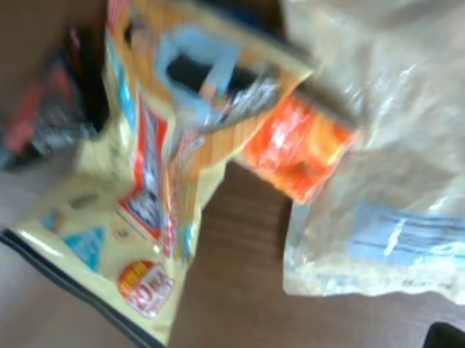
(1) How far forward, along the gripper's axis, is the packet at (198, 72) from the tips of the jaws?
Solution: 177 mm
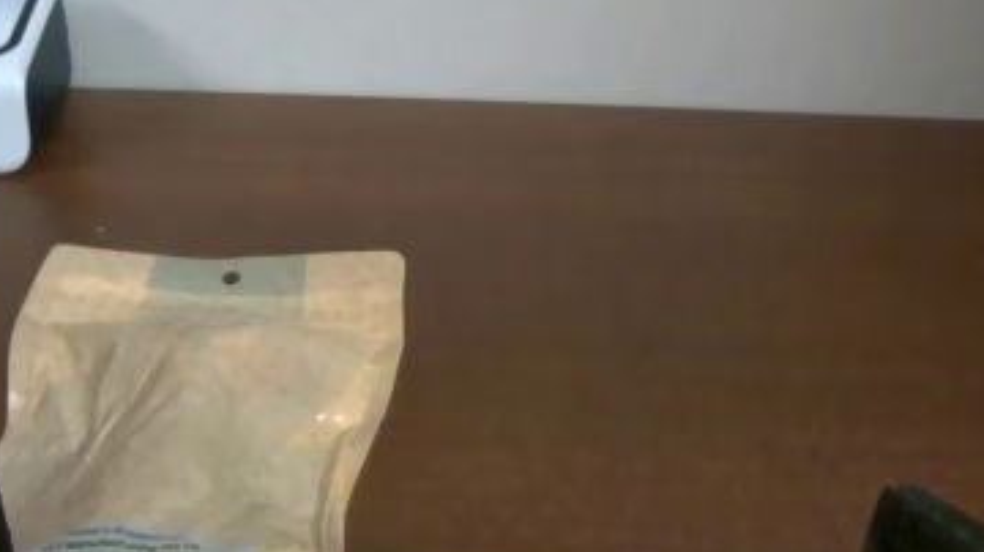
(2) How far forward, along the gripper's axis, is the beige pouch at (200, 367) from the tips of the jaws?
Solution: 201 mm
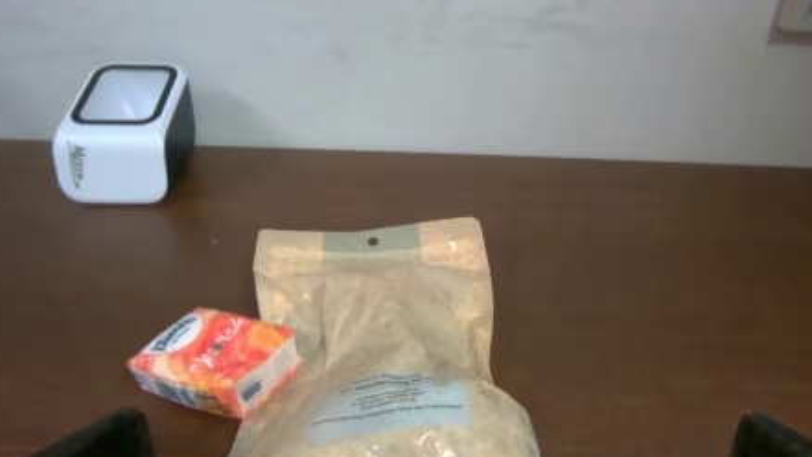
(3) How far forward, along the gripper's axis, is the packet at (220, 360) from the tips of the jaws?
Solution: 172 mm
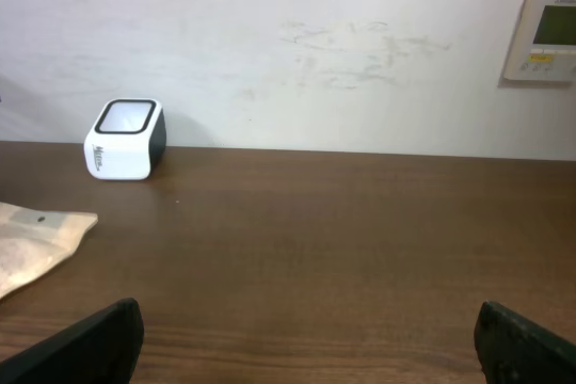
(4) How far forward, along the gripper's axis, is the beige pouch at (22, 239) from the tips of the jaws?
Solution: 248 mm
